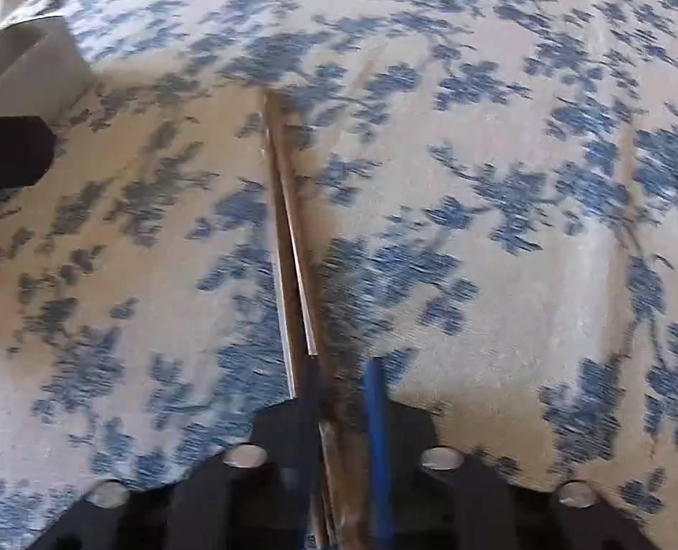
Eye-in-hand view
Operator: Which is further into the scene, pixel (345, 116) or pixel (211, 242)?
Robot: pixel (345, 116)
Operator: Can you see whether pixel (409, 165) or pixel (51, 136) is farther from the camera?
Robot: pixel (409, 165)
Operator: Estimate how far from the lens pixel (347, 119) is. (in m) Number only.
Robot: 0.197
